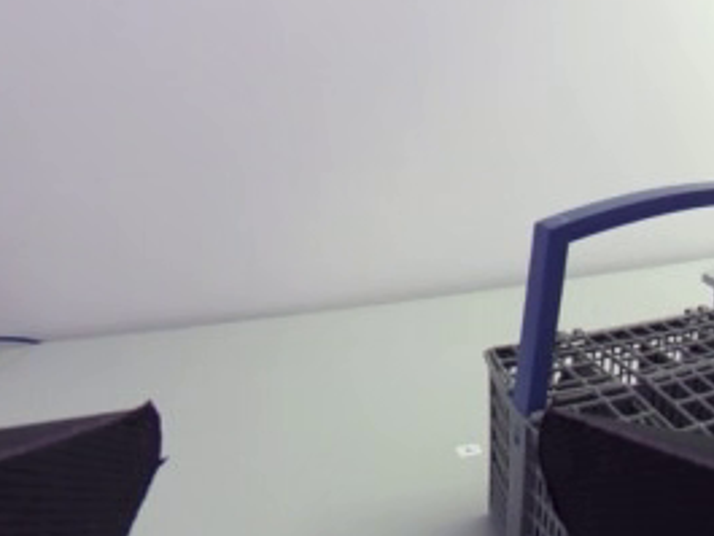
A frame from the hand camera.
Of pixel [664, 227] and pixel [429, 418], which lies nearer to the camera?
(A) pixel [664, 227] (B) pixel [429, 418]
B

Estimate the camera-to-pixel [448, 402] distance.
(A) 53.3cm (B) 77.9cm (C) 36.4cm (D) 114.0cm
A

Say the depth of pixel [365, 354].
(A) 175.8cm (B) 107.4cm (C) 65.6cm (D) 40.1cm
C

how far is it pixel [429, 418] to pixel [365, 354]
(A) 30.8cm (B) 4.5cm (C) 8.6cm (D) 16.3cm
D

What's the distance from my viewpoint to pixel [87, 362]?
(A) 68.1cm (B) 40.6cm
A

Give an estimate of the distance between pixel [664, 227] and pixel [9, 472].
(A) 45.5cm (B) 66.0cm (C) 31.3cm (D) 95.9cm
D

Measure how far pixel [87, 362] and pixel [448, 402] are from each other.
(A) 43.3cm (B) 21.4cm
A

